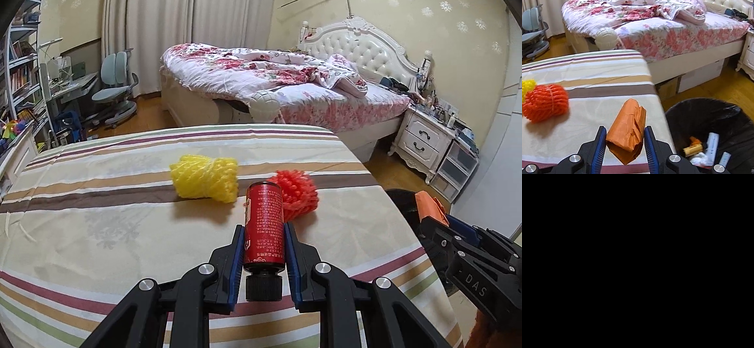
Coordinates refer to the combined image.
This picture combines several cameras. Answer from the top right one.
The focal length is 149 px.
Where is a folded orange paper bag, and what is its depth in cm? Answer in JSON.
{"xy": [628, 131], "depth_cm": 11.3}
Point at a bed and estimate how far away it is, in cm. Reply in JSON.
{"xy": [649, 25], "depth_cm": 66.7}
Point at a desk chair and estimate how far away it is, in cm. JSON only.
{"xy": [531, 32], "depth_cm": 187.5}
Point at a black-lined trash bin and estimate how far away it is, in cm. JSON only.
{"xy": [721, 143], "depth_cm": 32.0}
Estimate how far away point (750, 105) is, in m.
1.008
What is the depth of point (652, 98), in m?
0.247
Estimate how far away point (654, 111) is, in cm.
22.4
